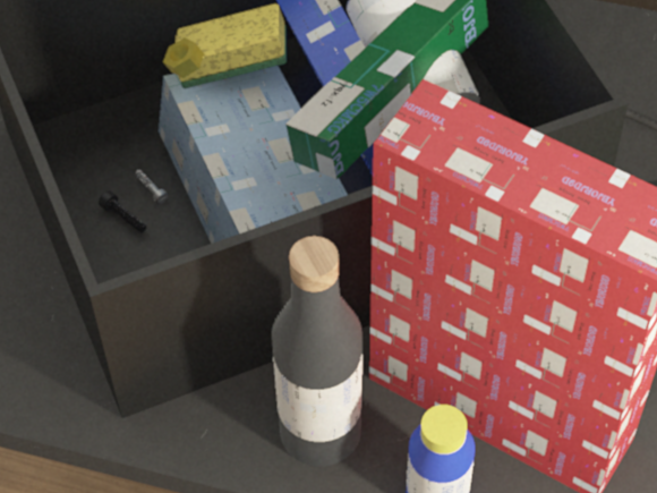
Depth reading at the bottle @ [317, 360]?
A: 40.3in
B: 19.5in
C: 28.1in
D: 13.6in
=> A
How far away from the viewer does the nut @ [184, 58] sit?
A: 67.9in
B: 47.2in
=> B
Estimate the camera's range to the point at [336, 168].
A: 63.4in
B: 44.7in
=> B
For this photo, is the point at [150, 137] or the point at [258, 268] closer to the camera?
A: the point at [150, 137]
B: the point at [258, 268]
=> B
